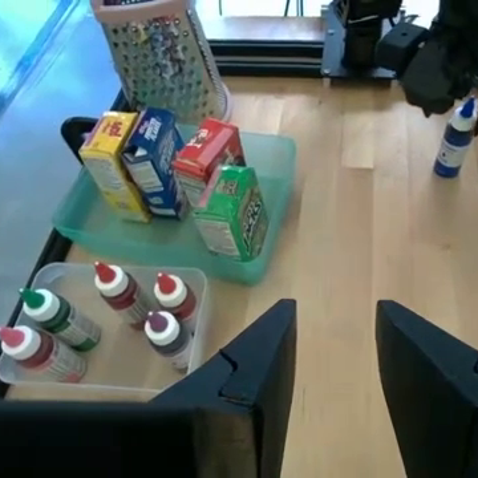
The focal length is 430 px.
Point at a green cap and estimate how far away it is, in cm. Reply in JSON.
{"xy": [32, 298], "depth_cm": 39.1}
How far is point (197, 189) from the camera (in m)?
0.469
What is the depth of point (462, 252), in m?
0.514
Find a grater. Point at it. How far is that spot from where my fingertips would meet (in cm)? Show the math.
Where the fingertips would meet: pixel (334, 318), depth ≈ 11.0 cm
Grater: pixel (159, 47), depth ≈ 53.7 cm
Ahead = object depth - fingertip depth = 53.7 - 11.0 = 42.7 cm
Right of the fingertips ≈ -17.9 cm
Down from the fingertips ≈ -26.6 cm
Straight-line distance = √(ahead² + right² + down²) = √(42.7² + (-17.9)² + (-26.6)²) = 53.4 cm
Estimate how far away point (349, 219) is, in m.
0.548
